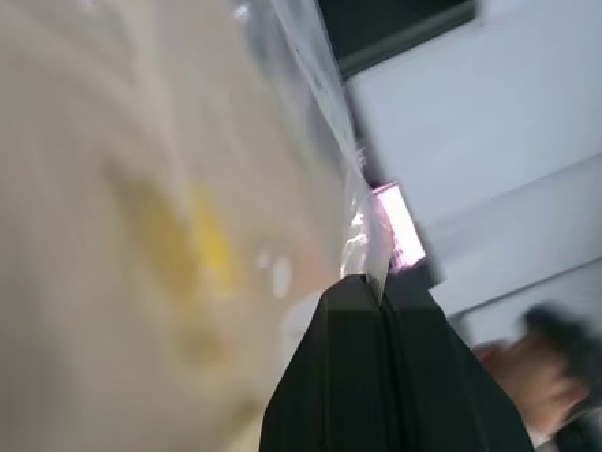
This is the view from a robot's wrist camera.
Operator: Could you tell me how far apart the spot at (402, 433) and the spot at (295, 391) really are? Reply in plain English.
Robot: My estimate is 14 mm.
Operator: Let me know the depth of the spot at (402, 433). Reply in plain English.
Robot: About 62 mm from the camera.
Operator: Please report the distance between the lens and the spot at (348, 347). Reply in plain English.
Robot: The camera is 70 mm from the spot at (348, 347).
Operator: what is distance between the spot at (348, 347) and the spot at (387, 421)
Reply in plain English.
Robot: Close to 11 mm.
Operator: How far back from the lens is the spot at (429, 324)? Reply in plain English.
Robot: Close to 74 mm.
Operator: distance camera the spot at (295, 391)
Reply in plain English.
Robot: I'd estimate 68 mm.
Operator: Let me know the depth of the spot at (421, 410). Reply in plain English.
Robot: 61 mm from the camera.
